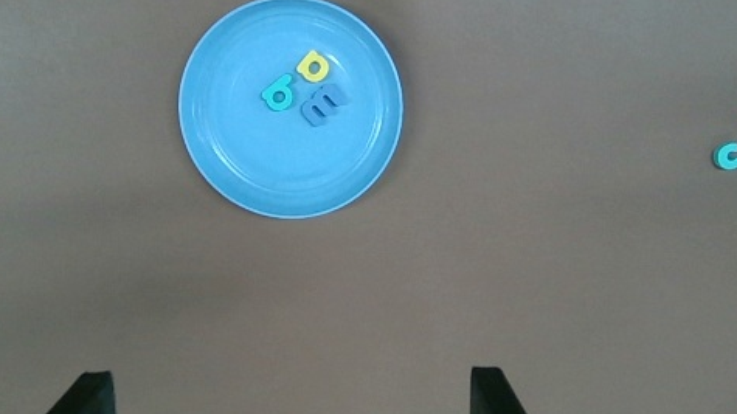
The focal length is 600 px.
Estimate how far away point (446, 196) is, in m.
0.570
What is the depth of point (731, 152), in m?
0.563
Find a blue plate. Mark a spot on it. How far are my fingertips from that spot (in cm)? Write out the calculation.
Where the fingertips would meet: pixel (296, 381), depth ≈ 16.4 cm
Blue plate: pixel (236, 165), depth ≈ 55.6 cm
Ahead = object depth − fingertip depth = 55.6 − 16.4 = 39.2 cm
Right of the fingertips ≈ -7.9 cm
Down from the fingertips ≈ -5.2 cm
Straight-line distance = √(ahead² + right² + down²) = √(39.2² + (-7.9)² + (-5.2)²) = 40.3 cm
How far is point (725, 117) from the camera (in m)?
0.560
